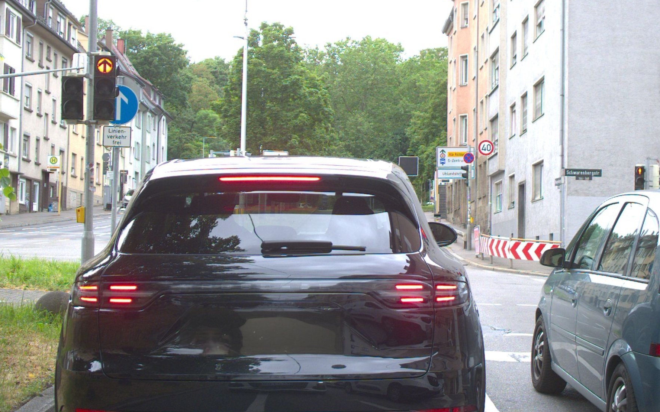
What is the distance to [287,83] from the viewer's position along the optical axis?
204ft

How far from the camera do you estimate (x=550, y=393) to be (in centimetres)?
940

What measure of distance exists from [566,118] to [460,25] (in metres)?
31.0

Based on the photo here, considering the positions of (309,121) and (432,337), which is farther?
(309,121)

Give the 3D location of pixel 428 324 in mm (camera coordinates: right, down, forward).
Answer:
(401, 479, 5183)

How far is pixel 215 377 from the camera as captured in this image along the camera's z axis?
16.7 ft

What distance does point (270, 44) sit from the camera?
6297 cm

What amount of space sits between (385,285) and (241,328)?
611mm

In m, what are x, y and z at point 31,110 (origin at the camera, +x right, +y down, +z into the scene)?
(-17.70, -5.61, 75.66)

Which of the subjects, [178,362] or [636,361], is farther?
[636,361]

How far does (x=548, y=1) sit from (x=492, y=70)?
42.5 ft

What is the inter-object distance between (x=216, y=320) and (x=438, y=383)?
0.94m

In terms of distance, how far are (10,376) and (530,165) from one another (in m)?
38.4

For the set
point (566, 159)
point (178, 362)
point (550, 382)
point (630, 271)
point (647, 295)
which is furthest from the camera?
point (566, 159)

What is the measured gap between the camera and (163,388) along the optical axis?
5.18 meters

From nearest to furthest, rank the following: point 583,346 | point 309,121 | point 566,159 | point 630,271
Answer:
point 630,271 → point 583,346 → point 566,159 → point 309,121

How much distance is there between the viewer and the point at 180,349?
16.9ft

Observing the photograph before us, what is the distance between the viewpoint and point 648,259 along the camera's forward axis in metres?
7.24

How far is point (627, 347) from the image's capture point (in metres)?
7.25

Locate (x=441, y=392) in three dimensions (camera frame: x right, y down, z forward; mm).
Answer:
(461, 770, 5278)

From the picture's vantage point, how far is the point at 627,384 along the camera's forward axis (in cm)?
724

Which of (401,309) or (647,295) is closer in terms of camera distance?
(401,309)

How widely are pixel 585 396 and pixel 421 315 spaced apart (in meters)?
4.36
